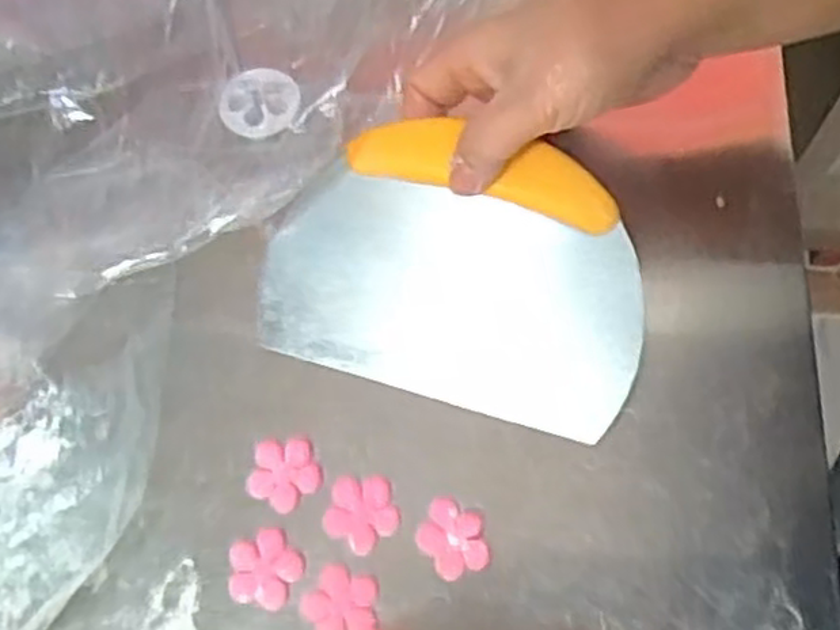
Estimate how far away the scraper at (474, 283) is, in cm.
38.7
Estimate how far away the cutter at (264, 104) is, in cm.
42.0
